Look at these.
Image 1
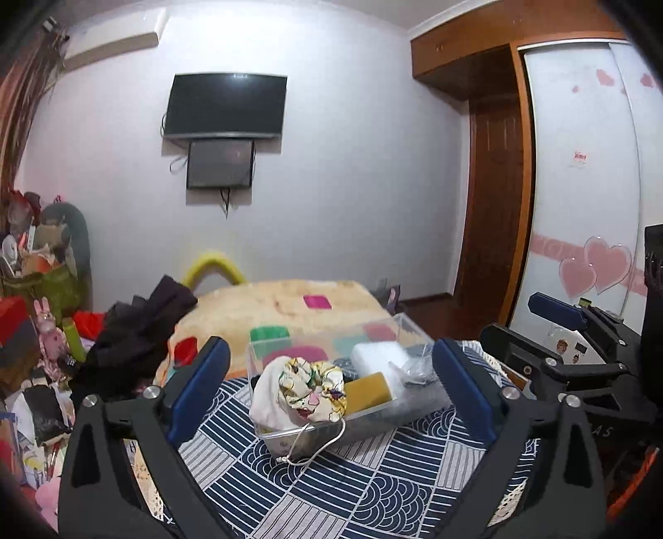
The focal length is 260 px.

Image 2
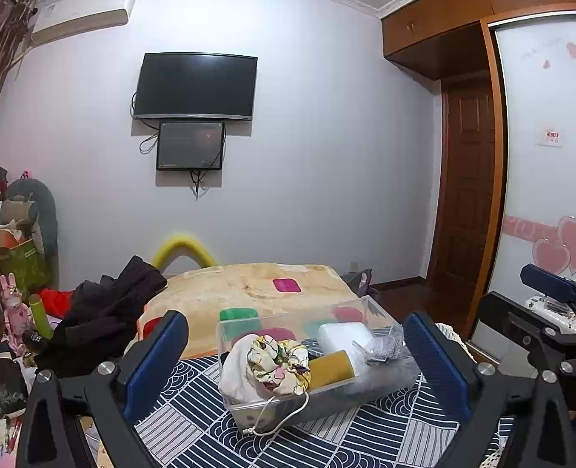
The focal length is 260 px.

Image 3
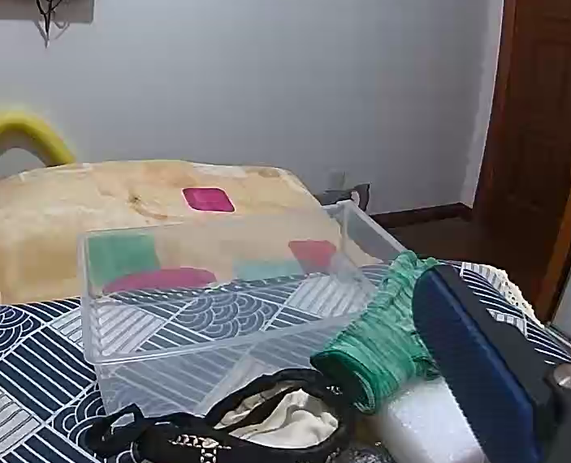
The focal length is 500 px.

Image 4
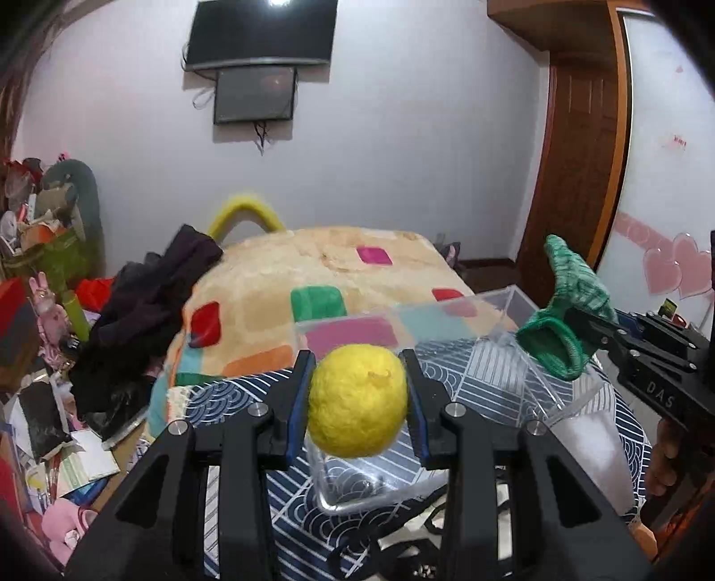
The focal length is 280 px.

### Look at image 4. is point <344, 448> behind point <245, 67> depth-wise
No.

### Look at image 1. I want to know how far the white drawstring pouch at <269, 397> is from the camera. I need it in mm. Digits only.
221

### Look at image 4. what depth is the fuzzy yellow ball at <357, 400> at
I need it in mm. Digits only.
86

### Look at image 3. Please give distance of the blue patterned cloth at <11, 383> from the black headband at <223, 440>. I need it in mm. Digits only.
181

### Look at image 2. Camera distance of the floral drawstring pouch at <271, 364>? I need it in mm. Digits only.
253

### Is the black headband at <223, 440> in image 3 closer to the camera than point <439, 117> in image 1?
Yes.

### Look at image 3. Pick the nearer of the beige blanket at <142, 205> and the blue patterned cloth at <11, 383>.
blue patterned cloth

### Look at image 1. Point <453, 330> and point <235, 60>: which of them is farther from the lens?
point <453, 330>

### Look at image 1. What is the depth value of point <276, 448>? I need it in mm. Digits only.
219

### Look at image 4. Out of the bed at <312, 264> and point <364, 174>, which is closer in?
bed at <312, 264>

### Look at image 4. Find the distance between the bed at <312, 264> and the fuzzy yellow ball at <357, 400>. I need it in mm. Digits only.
562

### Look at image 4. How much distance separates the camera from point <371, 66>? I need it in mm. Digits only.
1115

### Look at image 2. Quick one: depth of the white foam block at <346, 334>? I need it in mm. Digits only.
330

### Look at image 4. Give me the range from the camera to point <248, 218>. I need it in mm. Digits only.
1343

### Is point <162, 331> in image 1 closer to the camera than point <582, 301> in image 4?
No.

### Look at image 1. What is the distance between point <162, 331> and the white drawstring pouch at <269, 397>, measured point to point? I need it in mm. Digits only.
622

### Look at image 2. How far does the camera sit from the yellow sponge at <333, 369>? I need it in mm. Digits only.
260

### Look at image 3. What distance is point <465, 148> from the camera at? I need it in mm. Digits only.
2430

